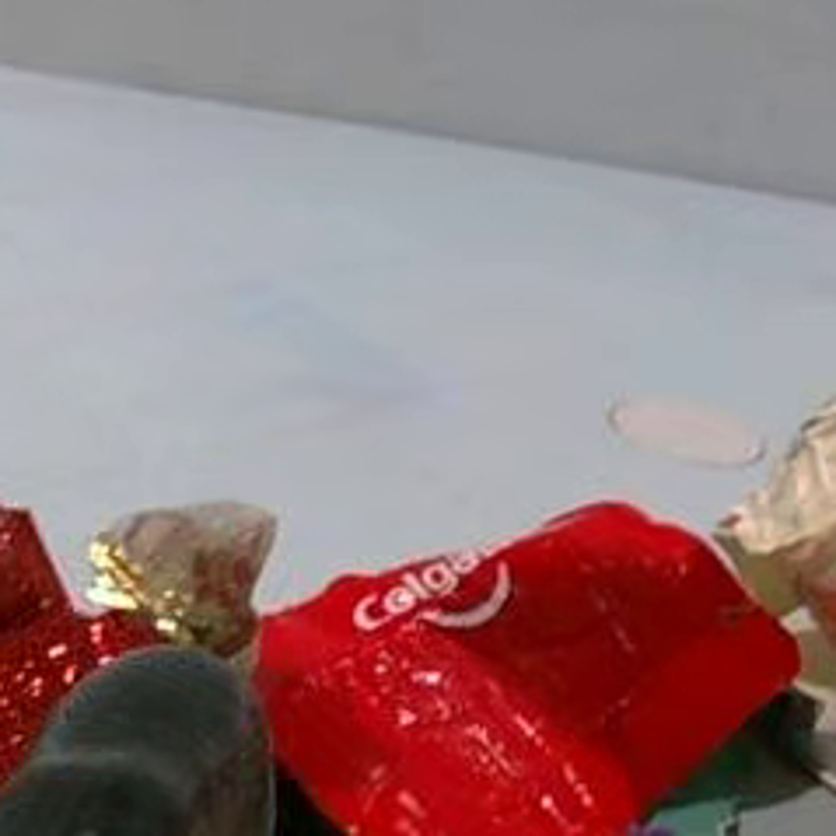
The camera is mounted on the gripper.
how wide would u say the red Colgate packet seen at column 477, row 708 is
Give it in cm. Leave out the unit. 5.9
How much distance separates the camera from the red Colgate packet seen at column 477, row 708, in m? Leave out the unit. 0.240
